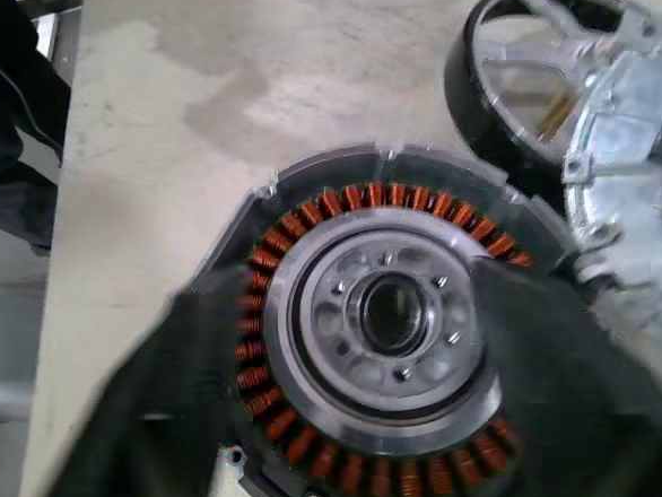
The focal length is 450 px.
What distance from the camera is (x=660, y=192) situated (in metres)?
0.09

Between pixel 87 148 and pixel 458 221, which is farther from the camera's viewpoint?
pixel 87 148

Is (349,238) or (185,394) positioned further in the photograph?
(349,238)

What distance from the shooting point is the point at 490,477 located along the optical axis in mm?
93

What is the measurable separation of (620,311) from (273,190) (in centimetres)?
8.8

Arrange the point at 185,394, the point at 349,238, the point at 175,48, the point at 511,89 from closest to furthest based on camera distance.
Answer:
the point at 185,394, the point at 349,238, the point at 511,89, the point at 175,48

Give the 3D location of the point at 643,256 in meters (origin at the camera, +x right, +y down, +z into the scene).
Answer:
(0.065, 0.002, 0.094)

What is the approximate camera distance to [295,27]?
19.2 centimetres

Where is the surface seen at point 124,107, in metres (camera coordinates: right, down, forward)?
(-0.087, -0.060, 0.186)

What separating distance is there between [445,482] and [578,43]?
0.406ft

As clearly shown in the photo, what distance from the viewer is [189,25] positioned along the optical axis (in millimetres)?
204

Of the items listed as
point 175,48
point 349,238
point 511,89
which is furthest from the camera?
point 175,48

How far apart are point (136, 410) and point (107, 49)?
0.20 m

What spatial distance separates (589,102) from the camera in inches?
4.03

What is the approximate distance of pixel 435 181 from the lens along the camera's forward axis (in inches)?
4.95

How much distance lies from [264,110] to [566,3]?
0.355ft

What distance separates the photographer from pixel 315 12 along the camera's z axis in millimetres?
195

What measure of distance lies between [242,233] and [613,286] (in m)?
0.09

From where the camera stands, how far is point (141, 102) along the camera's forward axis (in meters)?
0.19

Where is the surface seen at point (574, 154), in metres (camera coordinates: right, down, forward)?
(0.057, -0.022, 0.104)

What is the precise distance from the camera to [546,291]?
0.08 m

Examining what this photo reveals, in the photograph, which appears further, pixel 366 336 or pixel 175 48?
pixel 175 48

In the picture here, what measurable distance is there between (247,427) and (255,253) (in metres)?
0.04
